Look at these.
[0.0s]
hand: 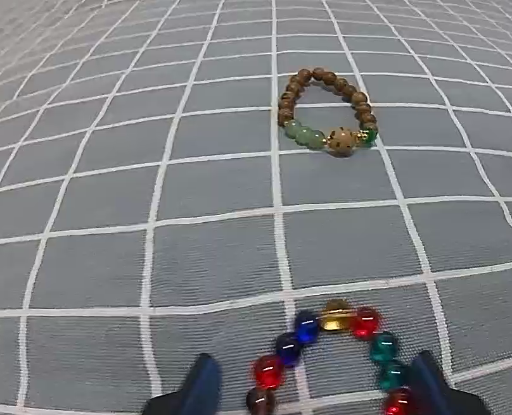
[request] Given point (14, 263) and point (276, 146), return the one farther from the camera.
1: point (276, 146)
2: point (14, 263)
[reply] 1
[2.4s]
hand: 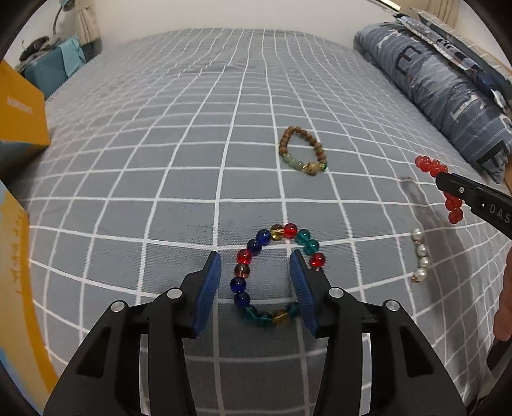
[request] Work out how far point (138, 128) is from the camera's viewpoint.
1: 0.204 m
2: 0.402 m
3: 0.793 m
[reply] 1
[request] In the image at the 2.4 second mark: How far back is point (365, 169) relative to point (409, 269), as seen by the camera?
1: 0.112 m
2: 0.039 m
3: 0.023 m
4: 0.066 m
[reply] 4
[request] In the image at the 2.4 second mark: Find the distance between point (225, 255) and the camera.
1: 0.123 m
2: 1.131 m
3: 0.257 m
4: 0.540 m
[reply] 1
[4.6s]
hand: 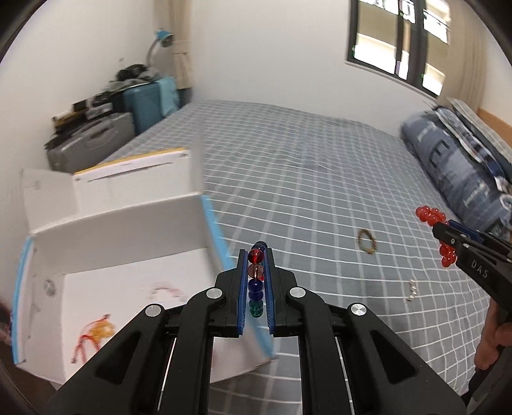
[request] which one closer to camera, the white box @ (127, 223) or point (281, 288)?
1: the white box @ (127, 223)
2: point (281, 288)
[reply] 2
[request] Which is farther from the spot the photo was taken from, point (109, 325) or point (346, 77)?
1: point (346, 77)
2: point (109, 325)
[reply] 1
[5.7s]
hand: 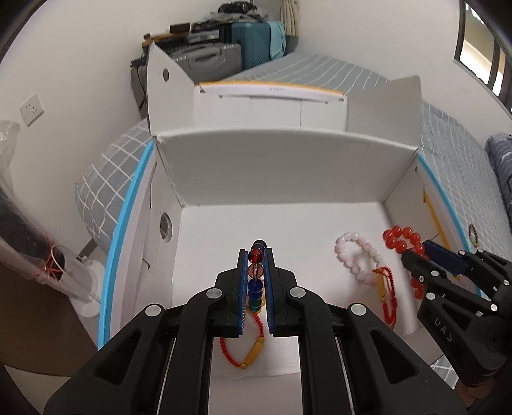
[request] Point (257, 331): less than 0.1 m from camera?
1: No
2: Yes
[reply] 1
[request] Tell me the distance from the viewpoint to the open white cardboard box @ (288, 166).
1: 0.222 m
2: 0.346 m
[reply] 1
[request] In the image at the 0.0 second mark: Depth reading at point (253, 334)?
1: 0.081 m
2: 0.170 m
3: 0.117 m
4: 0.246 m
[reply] 3
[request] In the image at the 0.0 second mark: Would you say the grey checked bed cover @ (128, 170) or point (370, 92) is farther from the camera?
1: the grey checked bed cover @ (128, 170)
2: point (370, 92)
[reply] 2
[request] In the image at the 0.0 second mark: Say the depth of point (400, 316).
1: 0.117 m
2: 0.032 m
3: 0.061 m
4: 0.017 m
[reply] 1
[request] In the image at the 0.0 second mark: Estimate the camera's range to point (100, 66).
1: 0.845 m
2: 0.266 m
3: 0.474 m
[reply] 2
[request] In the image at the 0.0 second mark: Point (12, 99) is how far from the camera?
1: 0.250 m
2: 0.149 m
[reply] 1
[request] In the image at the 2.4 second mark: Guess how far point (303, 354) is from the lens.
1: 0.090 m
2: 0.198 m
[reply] 1
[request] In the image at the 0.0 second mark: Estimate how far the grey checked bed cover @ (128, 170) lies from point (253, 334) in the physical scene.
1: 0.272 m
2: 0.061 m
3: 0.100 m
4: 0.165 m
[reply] 3
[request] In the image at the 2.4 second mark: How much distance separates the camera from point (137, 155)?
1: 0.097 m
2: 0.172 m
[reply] 2
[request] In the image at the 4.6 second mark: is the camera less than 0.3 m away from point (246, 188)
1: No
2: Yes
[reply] 1
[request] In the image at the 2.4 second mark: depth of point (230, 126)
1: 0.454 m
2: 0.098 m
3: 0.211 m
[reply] 3
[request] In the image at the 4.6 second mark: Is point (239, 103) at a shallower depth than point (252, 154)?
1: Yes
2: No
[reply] 2
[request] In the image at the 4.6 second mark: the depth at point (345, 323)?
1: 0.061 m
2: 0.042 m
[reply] 1
